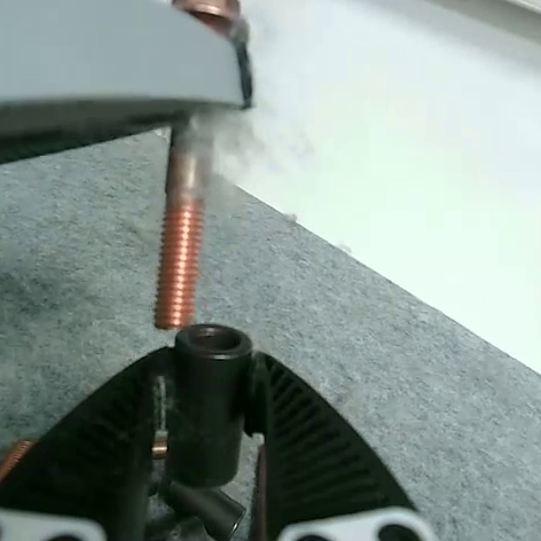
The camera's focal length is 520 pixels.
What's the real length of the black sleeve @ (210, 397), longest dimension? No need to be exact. 4 cm
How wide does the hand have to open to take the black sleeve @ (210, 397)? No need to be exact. 2 cm
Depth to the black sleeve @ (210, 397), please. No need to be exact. 12 cm
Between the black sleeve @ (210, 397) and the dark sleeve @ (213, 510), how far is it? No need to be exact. 12 cm
